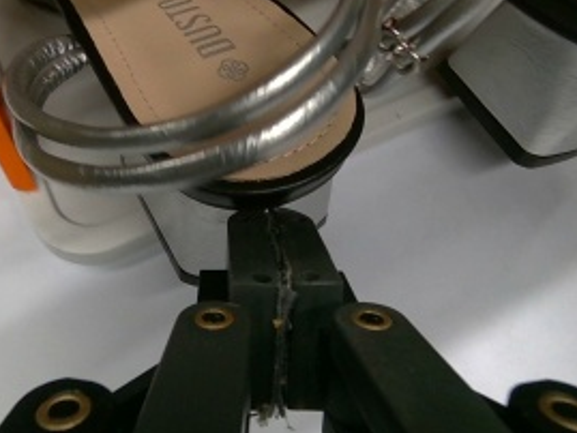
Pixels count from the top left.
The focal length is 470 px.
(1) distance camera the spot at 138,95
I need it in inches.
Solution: 3.4 in.
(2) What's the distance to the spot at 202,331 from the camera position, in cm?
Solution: 6.4 cm.
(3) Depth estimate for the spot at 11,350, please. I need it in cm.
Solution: 13.5 cm.
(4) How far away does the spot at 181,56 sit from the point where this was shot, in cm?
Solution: 9.4 cm.
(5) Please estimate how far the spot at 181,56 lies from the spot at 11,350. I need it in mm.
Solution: 107 mm.
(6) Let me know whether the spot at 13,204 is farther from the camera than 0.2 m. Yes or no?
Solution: No.
